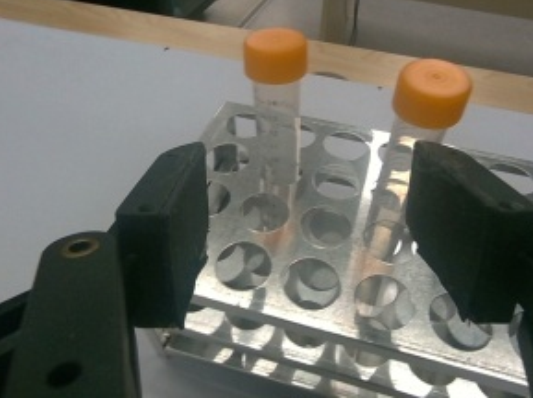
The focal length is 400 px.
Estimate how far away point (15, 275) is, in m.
0.208
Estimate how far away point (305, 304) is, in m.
0.124
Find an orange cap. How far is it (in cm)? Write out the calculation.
Location: (275, 45)
Endpoints: (244, 56), (307, 56)
Apparent span = 307 - 244 = 63 px
Physical span ~ 2.0 cm
Depth = focal length * physical span / apparent span = 400 * 2.0 / 63 = 12.7 cm
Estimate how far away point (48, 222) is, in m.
0.232
